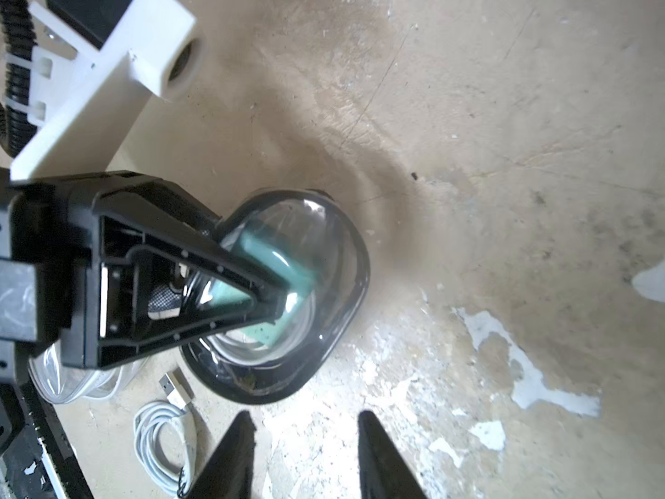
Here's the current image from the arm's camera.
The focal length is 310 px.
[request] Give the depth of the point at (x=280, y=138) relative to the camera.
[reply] 7.9 inches
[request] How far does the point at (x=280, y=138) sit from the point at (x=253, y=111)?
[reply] 1.1 inches
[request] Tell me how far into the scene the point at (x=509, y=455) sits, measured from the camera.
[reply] 6.2 inches
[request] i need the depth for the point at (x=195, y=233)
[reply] 4.8 inches
